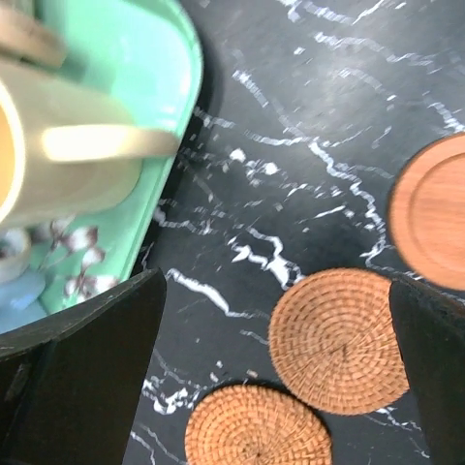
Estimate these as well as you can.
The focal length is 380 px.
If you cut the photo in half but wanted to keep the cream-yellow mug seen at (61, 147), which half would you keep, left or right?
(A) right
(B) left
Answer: B
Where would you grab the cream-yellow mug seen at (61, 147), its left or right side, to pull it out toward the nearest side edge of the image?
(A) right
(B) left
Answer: B
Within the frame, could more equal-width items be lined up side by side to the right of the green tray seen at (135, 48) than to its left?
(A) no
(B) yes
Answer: B
